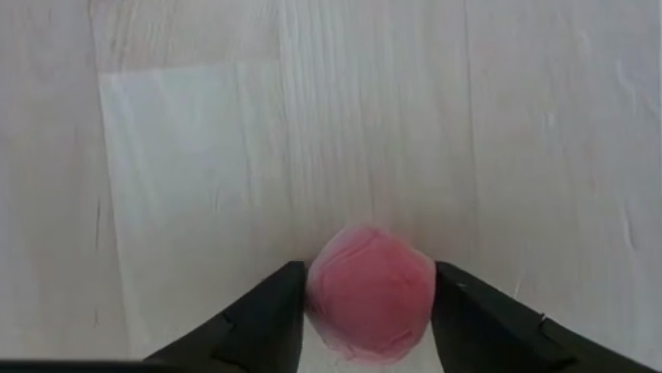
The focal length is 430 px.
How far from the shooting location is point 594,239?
0.11 meters

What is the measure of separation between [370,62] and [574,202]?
0.06m

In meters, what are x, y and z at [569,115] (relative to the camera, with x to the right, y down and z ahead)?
(0.059, -0.017, 0.105)

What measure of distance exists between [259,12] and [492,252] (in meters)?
0.08

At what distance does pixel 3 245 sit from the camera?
11.2 centimetres

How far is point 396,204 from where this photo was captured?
10.7cm

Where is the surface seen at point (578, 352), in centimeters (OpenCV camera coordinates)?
(3.5, 2.4, 5.9)

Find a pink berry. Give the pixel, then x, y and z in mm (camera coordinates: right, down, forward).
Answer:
[370, 291], at (8, 22, 89)

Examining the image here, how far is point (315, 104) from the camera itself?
107mm

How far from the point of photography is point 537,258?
106mm

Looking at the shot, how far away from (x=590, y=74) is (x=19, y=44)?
144 millimetres

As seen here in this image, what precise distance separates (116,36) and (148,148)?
0.03 metres

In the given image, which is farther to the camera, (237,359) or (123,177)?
(123,177)

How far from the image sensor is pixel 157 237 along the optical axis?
0.11 m

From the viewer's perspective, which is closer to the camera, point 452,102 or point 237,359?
point 237,359

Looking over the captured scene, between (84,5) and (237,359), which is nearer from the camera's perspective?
(237,359)

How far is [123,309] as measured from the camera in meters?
0.11

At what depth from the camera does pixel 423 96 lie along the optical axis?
106 millimetres
